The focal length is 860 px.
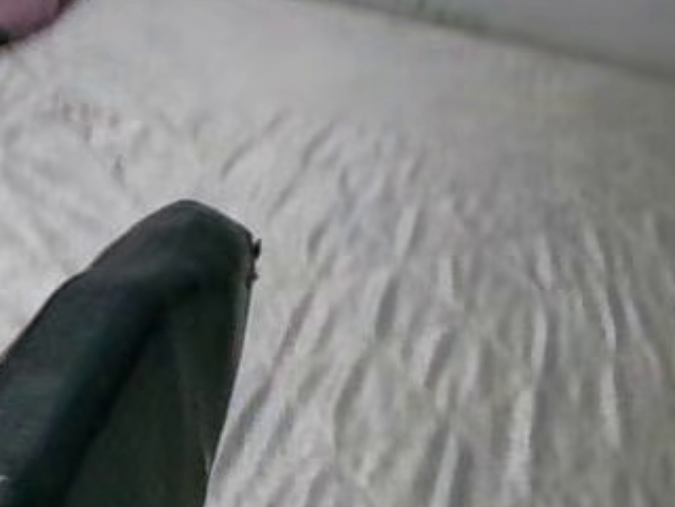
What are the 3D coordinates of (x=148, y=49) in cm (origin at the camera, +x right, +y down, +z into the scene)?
(-24.5, -26.9, 116.6)

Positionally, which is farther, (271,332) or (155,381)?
(271,332)

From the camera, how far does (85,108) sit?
1003 mm

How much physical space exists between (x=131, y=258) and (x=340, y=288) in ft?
2.280

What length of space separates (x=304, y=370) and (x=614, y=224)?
426 mm

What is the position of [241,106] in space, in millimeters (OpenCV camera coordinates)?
(-113, -177, 1054)

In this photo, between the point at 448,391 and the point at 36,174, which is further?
the point at 36,174

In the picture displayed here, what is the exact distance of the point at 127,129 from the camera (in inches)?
38.47

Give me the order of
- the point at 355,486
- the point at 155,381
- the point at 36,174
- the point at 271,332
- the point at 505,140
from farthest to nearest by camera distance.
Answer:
the point at 505,140
the point at 36,174
the point at 271,332
the point at 355,486
the point at 155,381

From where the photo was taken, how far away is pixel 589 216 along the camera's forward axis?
932mm

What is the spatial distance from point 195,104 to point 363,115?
203 mm

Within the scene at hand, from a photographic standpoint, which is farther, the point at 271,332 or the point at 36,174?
the point at 36,174

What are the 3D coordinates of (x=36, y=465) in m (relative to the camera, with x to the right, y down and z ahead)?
(-0.019, 0.014, 0.060)

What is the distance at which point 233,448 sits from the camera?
0.610 metres

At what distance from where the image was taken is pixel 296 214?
86.9cm

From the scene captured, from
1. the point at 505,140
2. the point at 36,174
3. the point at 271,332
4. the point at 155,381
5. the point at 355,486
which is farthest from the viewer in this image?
the point at 505,140

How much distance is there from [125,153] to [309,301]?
0.301 m

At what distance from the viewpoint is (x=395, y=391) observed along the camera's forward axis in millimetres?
674

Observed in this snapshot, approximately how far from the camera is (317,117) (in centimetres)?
105.7

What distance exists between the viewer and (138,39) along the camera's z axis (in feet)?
3.897

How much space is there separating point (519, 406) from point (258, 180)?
1.265ft

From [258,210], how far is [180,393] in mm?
790

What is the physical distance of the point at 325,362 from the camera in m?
0.694
